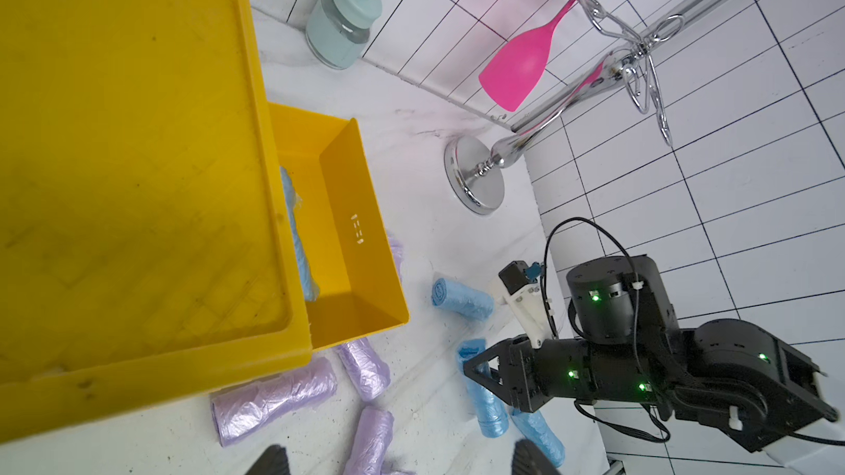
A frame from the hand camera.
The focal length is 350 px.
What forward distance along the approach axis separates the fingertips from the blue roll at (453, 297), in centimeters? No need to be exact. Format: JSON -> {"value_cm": 36}
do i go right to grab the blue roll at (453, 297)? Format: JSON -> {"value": true}
